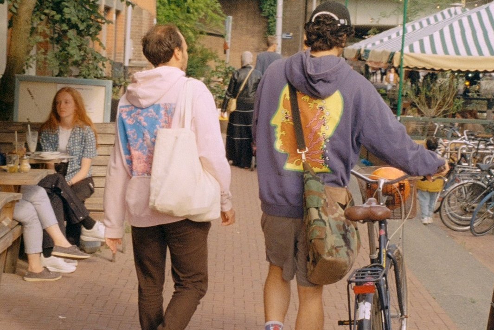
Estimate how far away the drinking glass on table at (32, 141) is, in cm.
773.0
